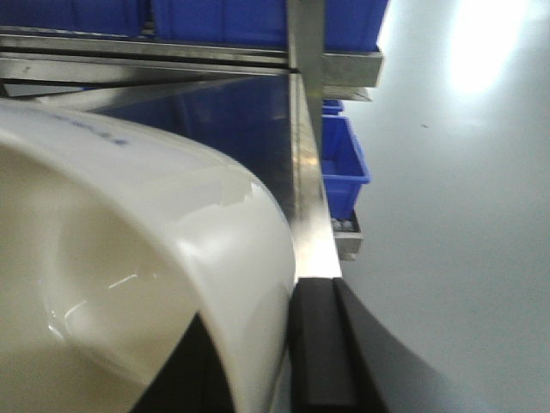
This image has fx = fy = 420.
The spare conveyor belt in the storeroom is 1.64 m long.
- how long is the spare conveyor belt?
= The spare conveyor belt is 1.64 m long.
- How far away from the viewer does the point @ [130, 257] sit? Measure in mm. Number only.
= 165
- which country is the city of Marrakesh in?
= Marrakesh is in Morocco.
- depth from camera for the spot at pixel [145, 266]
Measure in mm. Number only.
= 165
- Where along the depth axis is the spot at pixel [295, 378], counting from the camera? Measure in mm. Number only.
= 84
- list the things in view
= off-white container, black gripper fingers, metal table or rack, blue bins, grey floor
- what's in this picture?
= A close-up of a rounded off-white container by black gripper fingers, with a shiny metal table or rack and blue bins behind it.
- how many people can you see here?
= There are no people in view.
